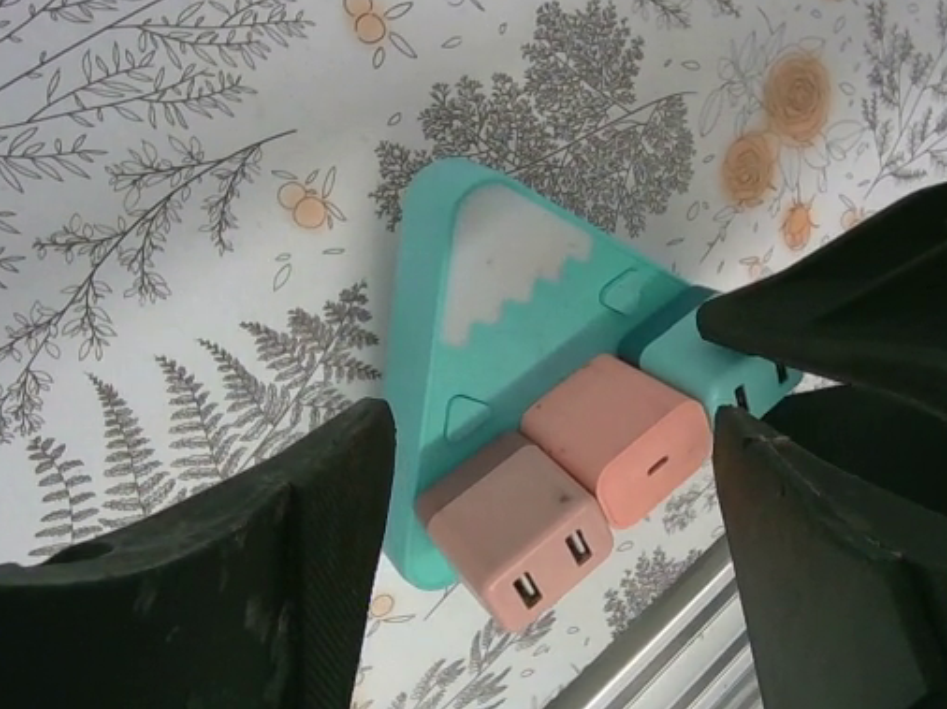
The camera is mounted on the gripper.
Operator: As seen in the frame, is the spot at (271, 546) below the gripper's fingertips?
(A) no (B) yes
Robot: (B) yes
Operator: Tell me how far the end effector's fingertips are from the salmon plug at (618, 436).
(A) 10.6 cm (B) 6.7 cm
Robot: (B) 6.7 cm
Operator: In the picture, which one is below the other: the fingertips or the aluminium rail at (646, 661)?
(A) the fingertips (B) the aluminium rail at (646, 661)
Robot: (B) the aluminium rail at (646, 661)
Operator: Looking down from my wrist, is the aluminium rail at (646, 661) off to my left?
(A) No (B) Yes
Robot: (A) No
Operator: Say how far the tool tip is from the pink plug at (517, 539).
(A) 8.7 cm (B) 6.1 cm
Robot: (B) 6.1 cm
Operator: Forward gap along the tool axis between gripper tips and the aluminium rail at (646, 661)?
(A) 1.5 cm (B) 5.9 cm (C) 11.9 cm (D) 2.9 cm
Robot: (A) 1.5 cm
